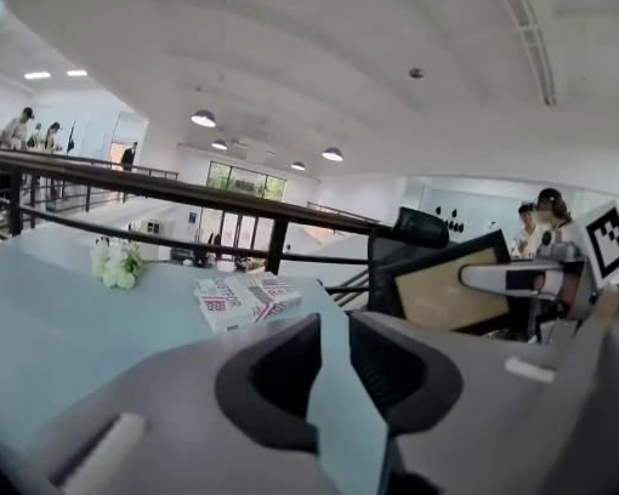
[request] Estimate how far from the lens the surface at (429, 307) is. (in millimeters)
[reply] 184 millimeters
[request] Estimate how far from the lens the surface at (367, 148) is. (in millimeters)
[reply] 4528 millimeters
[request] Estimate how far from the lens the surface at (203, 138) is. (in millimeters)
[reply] 4948 millimeters
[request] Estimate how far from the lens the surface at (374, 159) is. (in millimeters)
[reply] 4302 millimeters
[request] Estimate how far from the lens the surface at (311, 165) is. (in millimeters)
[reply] 6228 millimeters
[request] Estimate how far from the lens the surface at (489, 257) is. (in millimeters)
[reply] 147 millimeters
